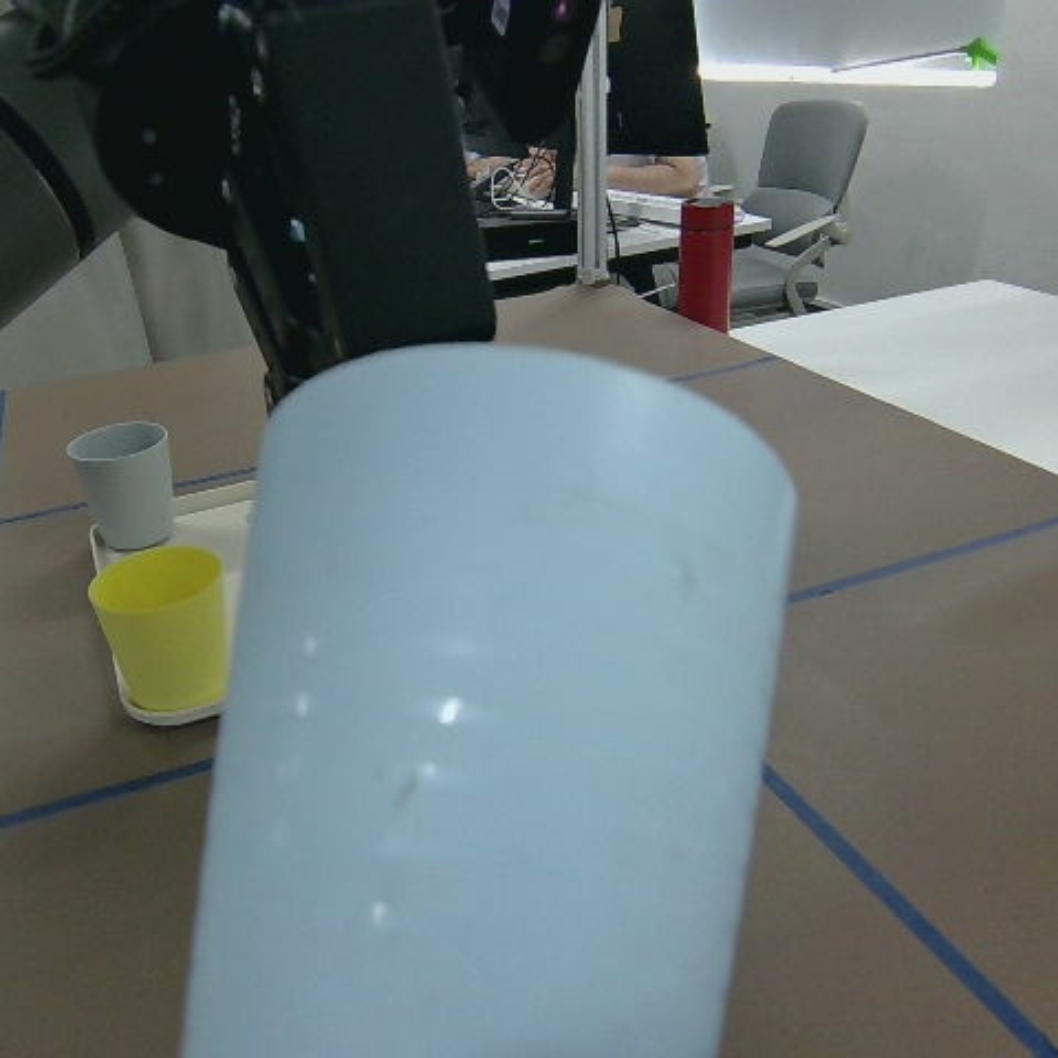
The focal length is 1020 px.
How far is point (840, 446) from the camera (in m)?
0.870
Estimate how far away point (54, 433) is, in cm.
107.5
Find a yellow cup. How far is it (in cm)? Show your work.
Pixel: (155, 600)
Edges: (152, 550), (165, 710)
Apparent span = sqrt((165 - 152)^2 + (710 - 550)^2) = 161 px
Real span: about 9.7 cm
Distance = focal length * real span / apparent span = 1020 * 9.7 / 161 = 61.5 cm
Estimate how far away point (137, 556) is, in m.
0.618
